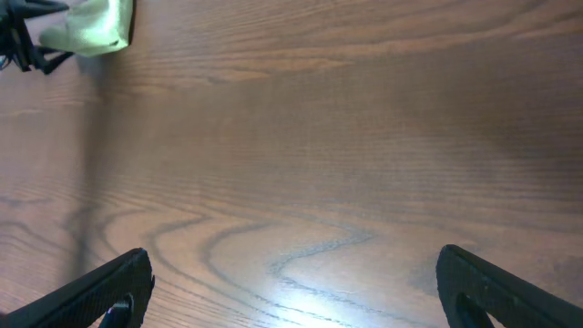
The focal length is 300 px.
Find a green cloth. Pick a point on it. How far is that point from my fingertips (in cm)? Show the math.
Where the fingertips would meet: pixel (288, 271), depth: about 9.5 cm
Green cloth: pixel (92, 35), depth: about 52.2 cm
Forward = object depth - fingertip depth = 52.2 - 9.5 = 42.7 cm
Right of the fingertips: about -35.0 cm
Down from the fingertips: about -26.1 cm
Distance = sqrt(forward^2 + right^2 + down^2) = sqrt(42.7^2 + (-35.0)^2 + (-26.1)^2) = 61.1 cm
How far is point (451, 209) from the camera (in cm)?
24.8
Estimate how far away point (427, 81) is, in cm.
28.2
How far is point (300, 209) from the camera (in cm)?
30.9
